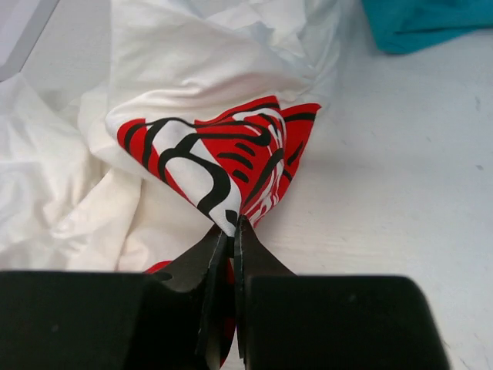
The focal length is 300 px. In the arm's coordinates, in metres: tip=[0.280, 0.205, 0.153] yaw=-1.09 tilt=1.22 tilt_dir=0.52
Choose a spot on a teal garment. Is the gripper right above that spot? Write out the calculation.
Teal garment: pixel (399, 36)
Where the gripper would land: (234, 223)
Offset right in the image ≈ 0.150 m
Offset up in the image ≈ 0.215 m
Image right, in the arm's axes = (cos(yaw), sin(yaw)) = (cos(-1.09), sin(-1.09)) = (0.462, -0.887)
Image up, in the arm's axes = (-sin(yaw), cos(yaw)) = (0.887, 0.462)
Move = offset right · image right + offset up · image up = 0.150 · (0.462, -0.887) + 0.215 · (0.887, 0.462) = (0.260, -0.034) m
Target = tip + move = (0.280, 0.205) + (0.260, -0.034) = (0.540, 0.171) m
Length of the move = √(0.260² + (-0.034)²) = 0.262 m
Lined up (within 0.02 m)? 0.262 ≥ 0.02, so no
